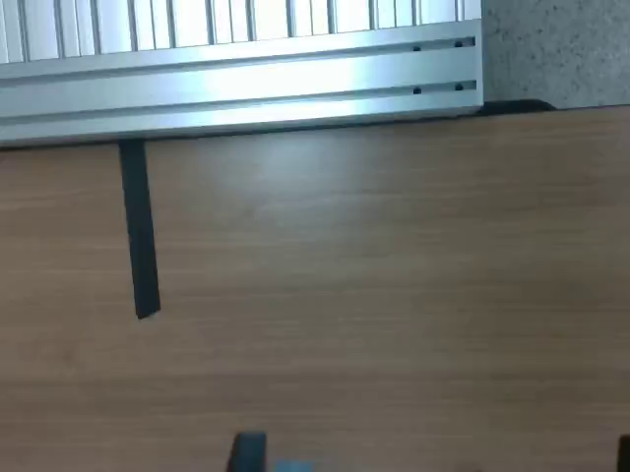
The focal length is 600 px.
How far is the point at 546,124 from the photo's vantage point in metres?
0.48

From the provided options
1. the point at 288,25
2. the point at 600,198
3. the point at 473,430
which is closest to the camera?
the point at 288,25

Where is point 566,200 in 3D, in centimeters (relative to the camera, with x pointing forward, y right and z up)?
(48.9, 20.3, 3.1)

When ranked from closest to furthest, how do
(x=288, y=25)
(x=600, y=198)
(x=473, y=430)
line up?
(x=288, y=25) < (x=600, y=198) < (x=473, y=430)

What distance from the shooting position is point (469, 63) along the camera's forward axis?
0.43 m

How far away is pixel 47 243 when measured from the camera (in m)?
0.55

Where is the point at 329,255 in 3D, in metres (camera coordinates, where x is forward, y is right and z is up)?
(0.518, 0.013, -0.015)

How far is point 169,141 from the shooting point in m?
0.53

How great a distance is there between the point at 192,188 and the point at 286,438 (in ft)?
0.78

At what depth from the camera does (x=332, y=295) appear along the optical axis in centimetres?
52.1

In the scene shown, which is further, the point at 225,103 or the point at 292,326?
the point at 292,326

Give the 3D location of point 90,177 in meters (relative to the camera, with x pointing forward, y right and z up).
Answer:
(0.537, -0.199, 0.054)

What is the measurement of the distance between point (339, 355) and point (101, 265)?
22.7 centimetres

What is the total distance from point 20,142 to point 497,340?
428 millimetres

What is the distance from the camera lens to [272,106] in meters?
0.46

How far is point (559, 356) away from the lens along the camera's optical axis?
502 millimetres

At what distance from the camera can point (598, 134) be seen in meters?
0.48

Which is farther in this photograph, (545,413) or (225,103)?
(545,413)

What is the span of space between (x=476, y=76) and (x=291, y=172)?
0.555 ft

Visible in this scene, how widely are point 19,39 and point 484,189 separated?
390mm

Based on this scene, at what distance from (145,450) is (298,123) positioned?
331 mm

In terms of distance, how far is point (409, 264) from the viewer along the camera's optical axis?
51.0 cm

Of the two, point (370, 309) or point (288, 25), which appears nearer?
point (288, 25)
